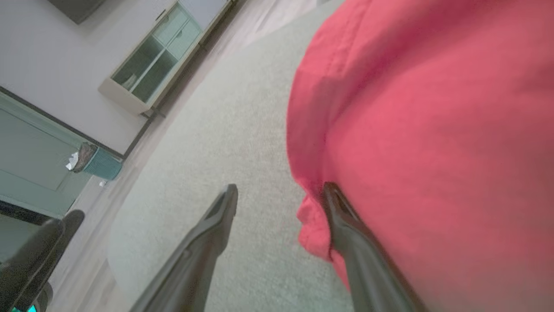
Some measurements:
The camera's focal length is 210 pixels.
[INFO] farther target (the spot at column 171, row 268, the spot at column 244, row 278): The spot at column 244, row 278.
[INFO] farther target (the spot at column 272, row 295, the spot at column 203, row 225): The spot at column 272, row 295.
[INFO] farther target (the spot at column 233, row 30, the spot at column 272, row 128): The spot at column 233, row 30.
[INFO] camera-to-spot at column 81, row 54 distance: 1.643 m.
[INFO] measured distance the spot at column 203, row 225 to the spot at column 171, row 268: 0.020 m.
